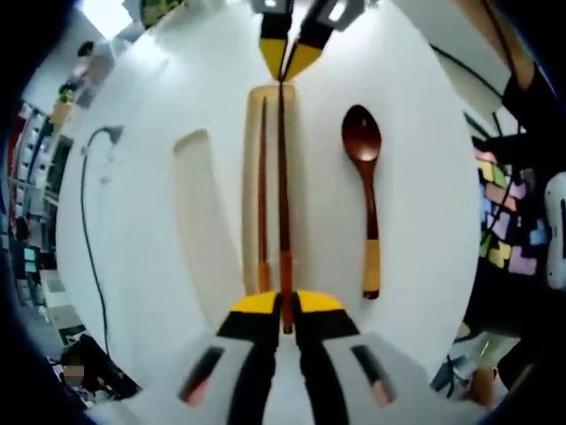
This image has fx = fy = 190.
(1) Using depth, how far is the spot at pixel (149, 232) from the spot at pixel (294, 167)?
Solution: I get 18.9 cm.
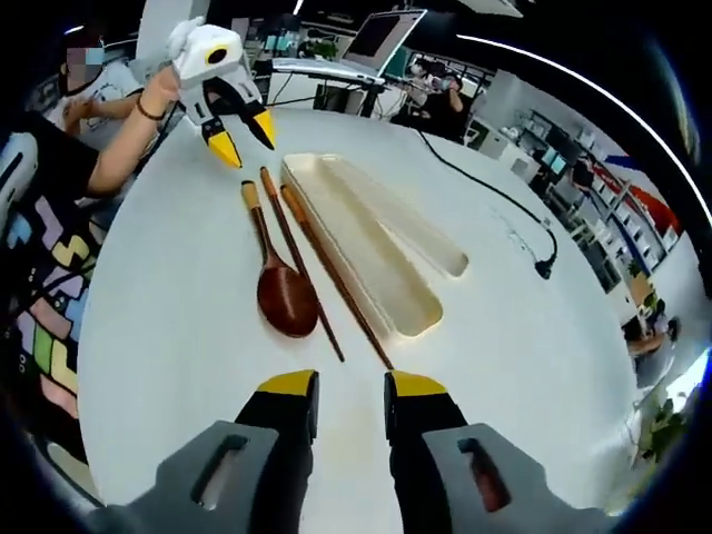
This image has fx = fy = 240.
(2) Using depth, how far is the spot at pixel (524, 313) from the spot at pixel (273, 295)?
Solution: I get 28.3 cm.
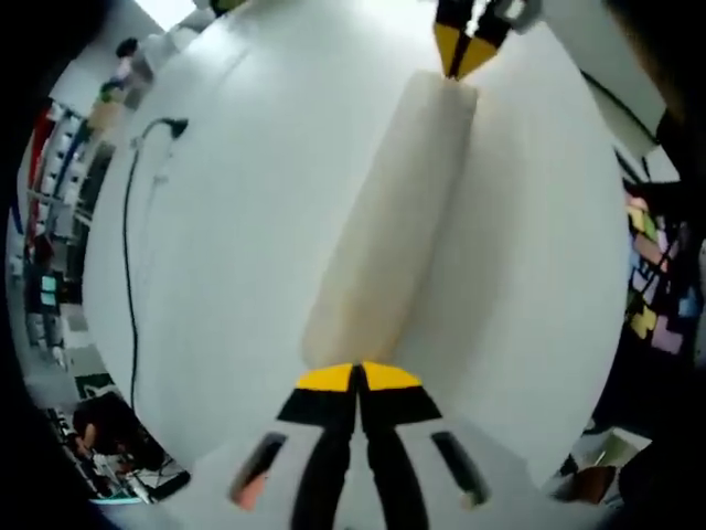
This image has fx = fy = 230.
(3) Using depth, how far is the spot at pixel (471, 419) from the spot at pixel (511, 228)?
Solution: I get 14.4 cm.
